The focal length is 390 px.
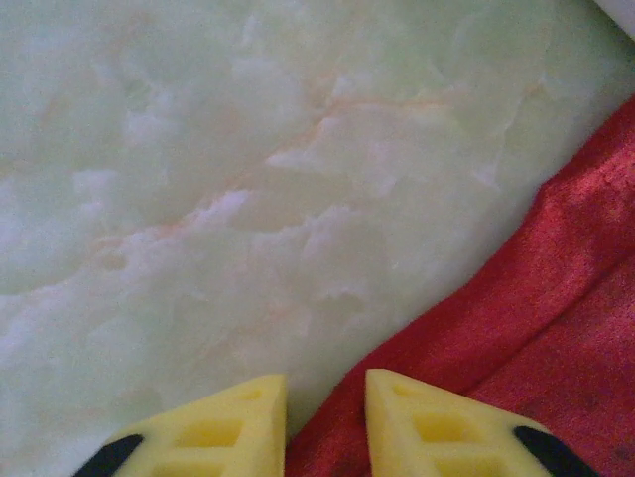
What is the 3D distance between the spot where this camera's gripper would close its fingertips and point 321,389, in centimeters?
0.2

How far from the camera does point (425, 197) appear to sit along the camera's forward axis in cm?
9.7

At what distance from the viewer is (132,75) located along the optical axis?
100 mm

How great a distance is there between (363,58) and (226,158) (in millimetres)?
44

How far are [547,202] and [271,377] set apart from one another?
7.9cm

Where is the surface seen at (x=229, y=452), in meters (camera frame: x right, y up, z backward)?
(-0.014, -0.033, -0.059)

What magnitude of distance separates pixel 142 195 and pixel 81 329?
3.7 cm

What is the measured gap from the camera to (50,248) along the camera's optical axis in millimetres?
97

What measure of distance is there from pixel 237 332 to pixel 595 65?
11.3 cm

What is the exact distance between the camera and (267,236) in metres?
0.097

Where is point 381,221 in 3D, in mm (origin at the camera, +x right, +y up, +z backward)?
(15, 5, -97)

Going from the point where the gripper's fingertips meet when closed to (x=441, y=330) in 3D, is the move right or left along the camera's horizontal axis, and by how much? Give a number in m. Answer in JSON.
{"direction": "right", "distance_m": 0.028}

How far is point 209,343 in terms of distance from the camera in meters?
0.095

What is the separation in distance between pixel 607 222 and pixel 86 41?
5.56 inches

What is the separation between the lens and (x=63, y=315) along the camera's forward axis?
0.315ft

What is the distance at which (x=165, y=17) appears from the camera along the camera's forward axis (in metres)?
0.101

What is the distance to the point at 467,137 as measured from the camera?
98mm

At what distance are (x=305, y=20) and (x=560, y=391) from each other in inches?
4.43

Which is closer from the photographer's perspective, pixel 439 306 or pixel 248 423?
pixel 248 423

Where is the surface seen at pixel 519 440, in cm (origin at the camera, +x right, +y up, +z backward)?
(3.1, -3.2, -6.0)

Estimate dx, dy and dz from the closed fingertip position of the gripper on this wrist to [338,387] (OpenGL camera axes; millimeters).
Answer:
(3, 1, -1)

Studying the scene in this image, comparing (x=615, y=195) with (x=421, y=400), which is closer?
(x=421, y=400)

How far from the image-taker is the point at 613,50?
0.098 m
